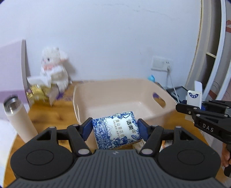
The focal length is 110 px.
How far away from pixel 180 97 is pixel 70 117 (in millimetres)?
674

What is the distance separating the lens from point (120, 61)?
1.995 ft

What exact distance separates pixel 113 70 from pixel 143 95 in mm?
264

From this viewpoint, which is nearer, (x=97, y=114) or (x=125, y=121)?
(x=125, y=121)

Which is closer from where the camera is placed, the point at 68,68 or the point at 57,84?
the point at 57,84

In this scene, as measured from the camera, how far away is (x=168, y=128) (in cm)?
36.5

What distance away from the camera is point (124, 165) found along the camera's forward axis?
4.9 centimetres

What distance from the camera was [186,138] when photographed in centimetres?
7.4

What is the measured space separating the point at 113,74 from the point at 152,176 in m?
0.630

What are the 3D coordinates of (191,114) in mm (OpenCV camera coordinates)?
(132, 35, 150)

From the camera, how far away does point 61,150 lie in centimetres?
5.6

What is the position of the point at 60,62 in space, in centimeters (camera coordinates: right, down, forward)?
(-26.9, -15.7, 46.2)

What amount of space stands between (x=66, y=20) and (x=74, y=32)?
0.294ft

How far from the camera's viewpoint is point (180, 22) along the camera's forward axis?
505mm

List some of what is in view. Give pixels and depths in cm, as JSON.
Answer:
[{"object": "blue-and-white floral tissue pack", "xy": [116, 129], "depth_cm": 13.0}]

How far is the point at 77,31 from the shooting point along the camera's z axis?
1.549 feet

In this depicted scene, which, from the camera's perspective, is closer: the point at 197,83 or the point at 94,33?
the point at 94,33

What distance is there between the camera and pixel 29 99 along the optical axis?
0.377 m
